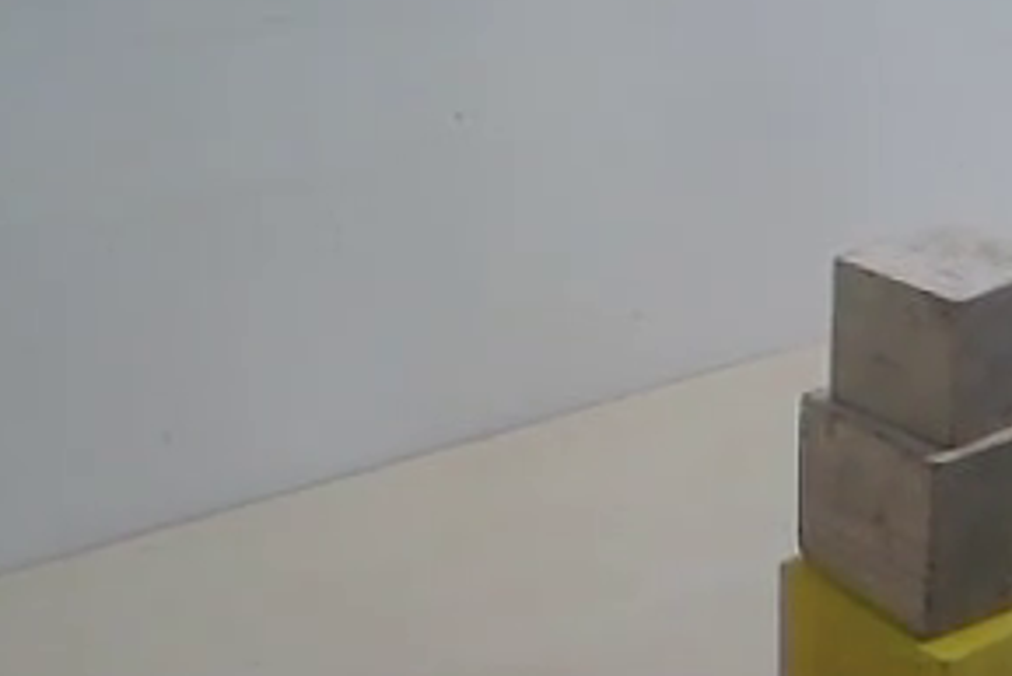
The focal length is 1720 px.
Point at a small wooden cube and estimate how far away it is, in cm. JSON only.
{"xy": [950, 316], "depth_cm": 39.1}
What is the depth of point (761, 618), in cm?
68.6
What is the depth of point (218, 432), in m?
0.775
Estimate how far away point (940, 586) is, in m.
0.418
